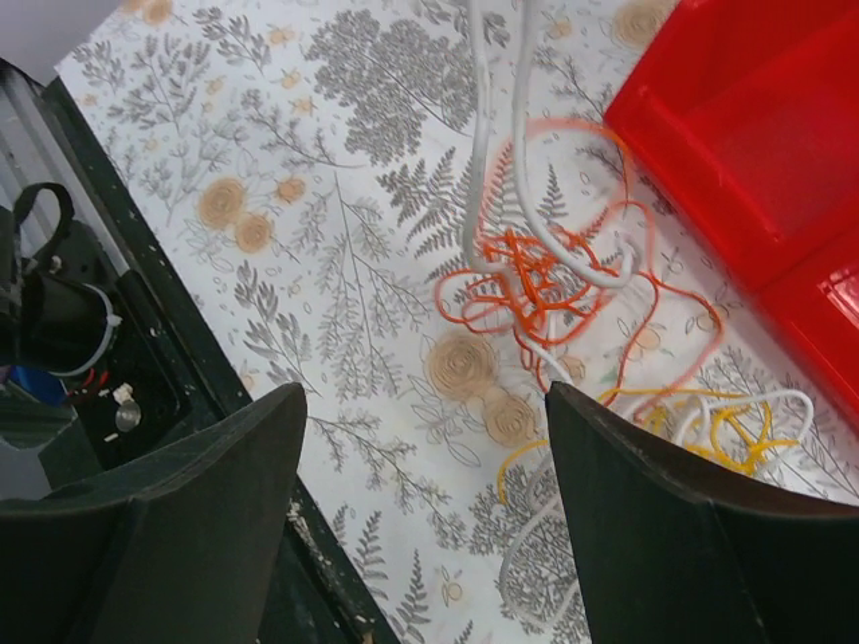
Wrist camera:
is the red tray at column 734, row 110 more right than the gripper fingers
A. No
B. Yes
B

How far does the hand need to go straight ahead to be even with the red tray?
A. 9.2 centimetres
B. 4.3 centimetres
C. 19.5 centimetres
C

